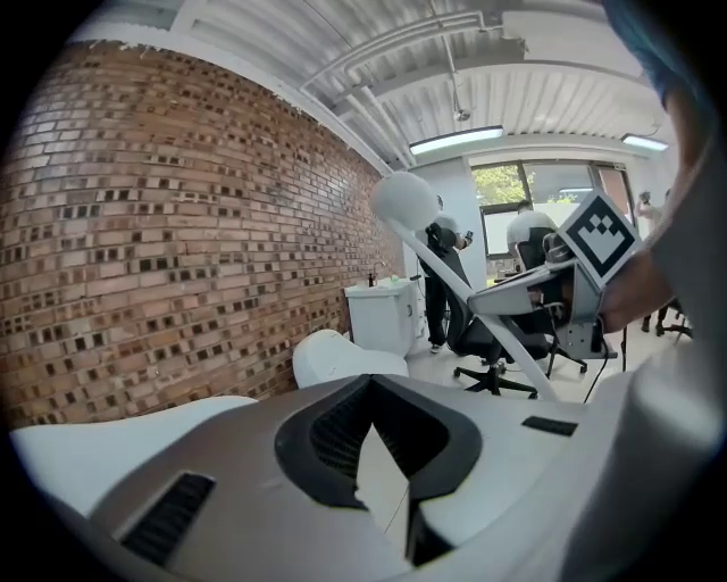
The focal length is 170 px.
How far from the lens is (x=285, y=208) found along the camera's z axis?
1.04 m

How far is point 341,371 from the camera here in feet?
2.87

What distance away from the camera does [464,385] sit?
1.14 metres

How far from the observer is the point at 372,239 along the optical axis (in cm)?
207.0

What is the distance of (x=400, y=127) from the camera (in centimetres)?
190.8

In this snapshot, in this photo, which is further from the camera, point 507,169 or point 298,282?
point 507,169

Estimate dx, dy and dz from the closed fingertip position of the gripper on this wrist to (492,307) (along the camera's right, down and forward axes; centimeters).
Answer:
(14.0, -2.7, 6.5)

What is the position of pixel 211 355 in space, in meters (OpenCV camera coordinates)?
(-0.735, 0.334, 0.626)

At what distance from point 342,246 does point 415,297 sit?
94.3cm

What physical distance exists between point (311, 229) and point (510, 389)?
71.77 inches

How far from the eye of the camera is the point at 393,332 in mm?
1395

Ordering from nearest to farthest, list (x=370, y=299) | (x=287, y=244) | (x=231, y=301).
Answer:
(x=231, y=301) < (x=287, y=244) < (x=370, y=299)

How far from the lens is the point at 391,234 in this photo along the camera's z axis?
263.0 cm

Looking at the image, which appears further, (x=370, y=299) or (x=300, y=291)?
(x=370, y=299)

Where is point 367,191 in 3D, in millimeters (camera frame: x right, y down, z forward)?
(17, -1187, 2022)

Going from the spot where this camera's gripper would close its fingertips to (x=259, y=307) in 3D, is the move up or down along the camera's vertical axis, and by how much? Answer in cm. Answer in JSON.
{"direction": "down", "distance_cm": 7.1}

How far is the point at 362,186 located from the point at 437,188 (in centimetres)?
152.6

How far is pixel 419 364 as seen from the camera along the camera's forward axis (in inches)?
61.91

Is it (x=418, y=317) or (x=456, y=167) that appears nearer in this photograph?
(x=418, y=317)

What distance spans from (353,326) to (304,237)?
0.91 m

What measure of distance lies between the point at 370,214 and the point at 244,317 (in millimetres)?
1802

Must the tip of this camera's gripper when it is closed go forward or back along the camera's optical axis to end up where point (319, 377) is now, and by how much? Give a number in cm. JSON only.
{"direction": "forward", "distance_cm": 68.5}

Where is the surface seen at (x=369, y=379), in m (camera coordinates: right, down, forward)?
(0.002, 0.059, 0.101)

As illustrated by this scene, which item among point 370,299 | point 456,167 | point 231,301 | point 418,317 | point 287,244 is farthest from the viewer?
point 456,167

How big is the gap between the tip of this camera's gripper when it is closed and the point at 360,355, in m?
1.01

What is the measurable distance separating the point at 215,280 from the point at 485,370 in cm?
202.3

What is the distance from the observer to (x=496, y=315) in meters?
0.18
